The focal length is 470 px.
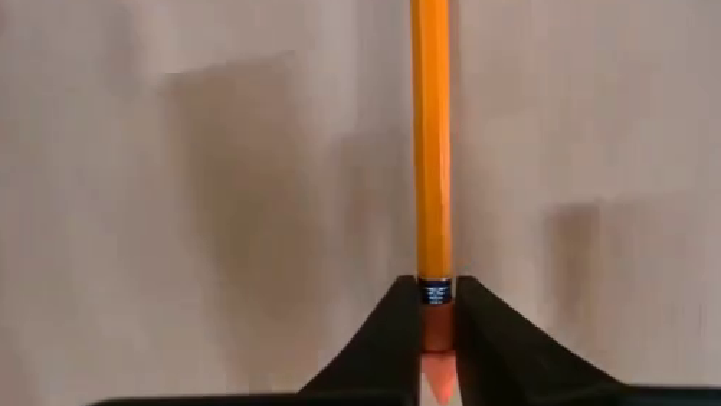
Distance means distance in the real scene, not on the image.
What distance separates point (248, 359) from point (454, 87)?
96 millimetres

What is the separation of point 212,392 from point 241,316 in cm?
2.8

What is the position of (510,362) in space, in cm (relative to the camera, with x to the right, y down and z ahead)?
(2.1, 2.3, 6.4)

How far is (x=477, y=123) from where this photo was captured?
0.362ft

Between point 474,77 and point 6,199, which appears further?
point 6,199

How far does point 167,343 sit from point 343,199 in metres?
0.073

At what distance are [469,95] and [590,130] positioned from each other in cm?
2.9

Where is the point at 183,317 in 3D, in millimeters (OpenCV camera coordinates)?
(-52, 34, 141)

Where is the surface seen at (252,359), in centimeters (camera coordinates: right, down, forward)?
(-3.1, 4.6, 13.8)

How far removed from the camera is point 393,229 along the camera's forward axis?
120mm

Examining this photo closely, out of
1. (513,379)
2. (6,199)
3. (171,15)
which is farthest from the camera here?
(6,199)

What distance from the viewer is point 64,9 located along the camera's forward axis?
0.134 m

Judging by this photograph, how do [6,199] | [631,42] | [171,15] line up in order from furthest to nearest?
[6,199]
[171,15]
[631,42]

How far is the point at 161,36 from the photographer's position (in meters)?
0.128

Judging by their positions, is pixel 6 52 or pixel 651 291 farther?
pixel 6 52

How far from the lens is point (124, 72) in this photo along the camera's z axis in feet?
0.434

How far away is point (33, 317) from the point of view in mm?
156

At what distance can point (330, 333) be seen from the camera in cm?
13.0

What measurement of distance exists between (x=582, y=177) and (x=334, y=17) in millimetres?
70

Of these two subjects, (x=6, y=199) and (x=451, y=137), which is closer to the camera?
(x=451, y=137)

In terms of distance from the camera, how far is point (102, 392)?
0.506ft

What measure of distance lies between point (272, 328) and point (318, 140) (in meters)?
0.055

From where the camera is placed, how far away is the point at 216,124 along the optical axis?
5.03 inches
